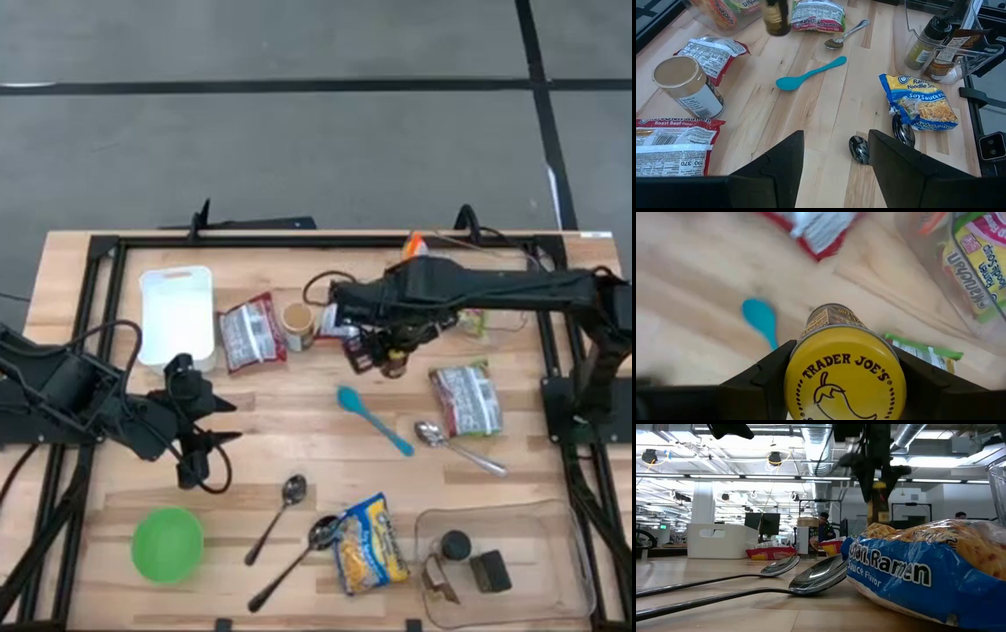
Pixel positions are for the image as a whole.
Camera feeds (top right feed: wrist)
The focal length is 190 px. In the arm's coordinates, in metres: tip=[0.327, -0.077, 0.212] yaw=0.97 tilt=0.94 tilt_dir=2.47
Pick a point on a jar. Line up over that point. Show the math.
Jar: pixel (776, 16)
Going straight down, the gripper lands at: (817, 195)
Gap right in the picture ≈ -0.081 m
Gap up in the picture ≈ 0.261 m
Picture right, in the arm's axes = (cos(yaw), sin(yaw)) = (cos(0.97), sin(0.97)) = (0.565, 0.825)
Picture up, in the arm's axes = (-sin(yaw), cos(yaw)) = (-0.825, 0.565)
Move = gap right × picture right + gap up × picture up = -0.081 × (0.565, 0.825) + 0.261 × (-0.825, 0.565) = (-0.261, 0.081) m
Goal = tip + move = (0.327, -0.077) + (-0.261, 0.081) = (0.066, 0.004) m
Length of the move = √((-0.261)² + 0.081²) = 0.273 m
Lined up before moving (within 0.02 m)? 0.273 ≥ 0.02, so no
